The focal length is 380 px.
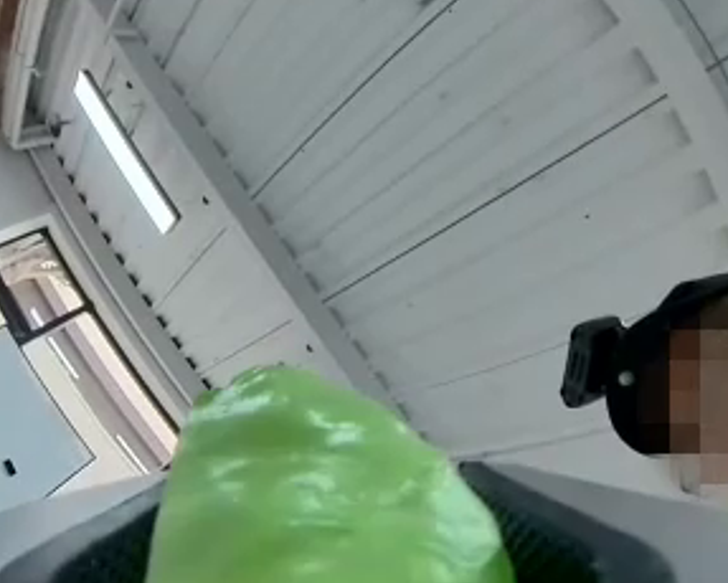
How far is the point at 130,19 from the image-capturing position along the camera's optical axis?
73.49 inches

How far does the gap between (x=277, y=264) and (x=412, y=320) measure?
30.35 inches

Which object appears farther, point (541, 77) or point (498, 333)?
point (498, 333)

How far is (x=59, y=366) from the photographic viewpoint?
8.875 feet

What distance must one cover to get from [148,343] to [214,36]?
253.1 cm

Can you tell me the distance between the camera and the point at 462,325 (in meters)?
1.85

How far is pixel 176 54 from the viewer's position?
6.068 ft

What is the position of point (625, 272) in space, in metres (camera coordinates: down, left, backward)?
(-0.074, -1.052, -1.416)

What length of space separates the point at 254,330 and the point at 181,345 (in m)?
1.07

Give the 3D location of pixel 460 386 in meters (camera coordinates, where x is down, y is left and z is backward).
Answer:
(0.505, -0.517, -2.008)

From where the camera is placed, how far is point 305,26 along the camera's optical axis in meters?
1.51

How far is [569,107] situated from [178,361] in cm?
334.3

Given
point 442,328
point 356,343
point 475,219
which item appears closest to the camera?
point 475,219

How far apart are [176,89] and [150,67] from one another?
0.717ft

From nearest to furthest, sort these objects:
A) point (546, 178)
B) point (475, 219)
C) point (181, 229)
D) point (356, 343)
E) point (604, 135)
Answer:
point (604, 135), point (546, 178), point (475, 219), point (356, 343), point (181, 229)

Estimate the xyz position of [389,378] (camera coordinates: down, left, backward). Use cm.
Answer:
(50.9, -15.1, -220.8)

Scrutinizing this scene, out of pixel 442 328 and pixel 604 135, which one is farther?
pixel 442 328

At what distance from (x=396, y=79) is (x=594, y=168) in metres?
0.85

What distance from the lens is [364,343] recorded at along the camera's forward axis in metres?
2.17

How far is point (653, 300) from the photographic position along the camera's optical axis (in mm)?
1403

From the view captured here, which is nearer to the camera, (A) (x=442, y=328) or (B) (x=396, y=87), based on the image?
(B) (x=396, y=87)

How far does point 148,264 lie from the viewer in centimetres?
287.3

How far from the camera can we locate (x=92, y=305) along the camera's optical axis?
3.07m
